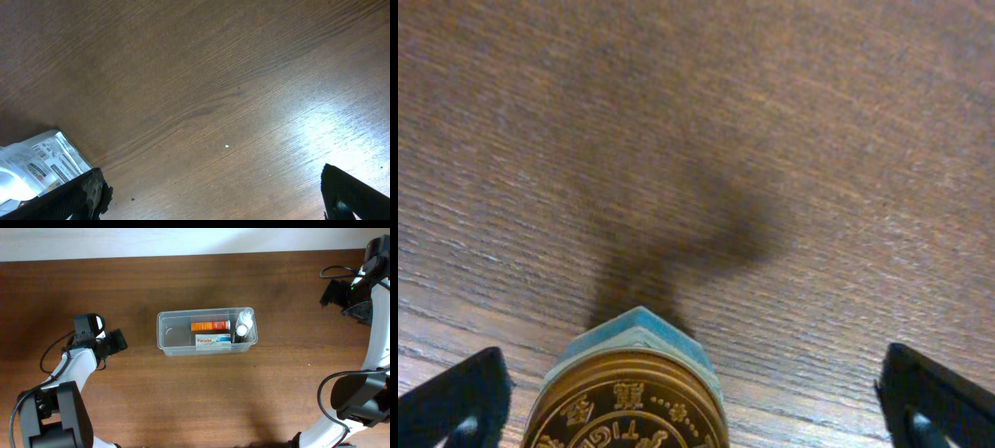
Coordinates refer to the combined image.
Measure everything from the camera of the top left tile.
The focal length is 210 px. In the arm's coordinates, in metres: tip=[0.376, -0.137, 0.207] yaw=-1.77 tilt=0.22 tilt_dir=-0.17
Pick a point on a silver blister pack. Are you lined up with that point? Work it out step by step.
Silver blister pack: pixel (39, 162)
Spot straight below the gripper: (206, 96)
Gap right in the image ≈ -0.214 m
Gap up in the image ≈ -0.077 m
Image right, in the arm's axes = (cos(yaw), sin(yaw)) = (cos(-1.77), sin(-1.77)) = (-0.198, -0.980)
Image up, in the arm's axes = (-sin(yaw), cos(yaw)) = (0.980, -0.198)
Move = gap right × image right + gap up × image up = -0.214 × (-0.198, -0.980) + (-0.077) × (0.980, -0.198) = (-0.033, 0.225) m
Target = tip + move = (0.376, -0.137) + (-0.033, 0.225) = (0.343, 0.088) m
Length of the move = √((-0.033)² + 0.225²) = 0.227 m
Lined up (within 0.02 m)? 0.227 ≥ 0.02, so no
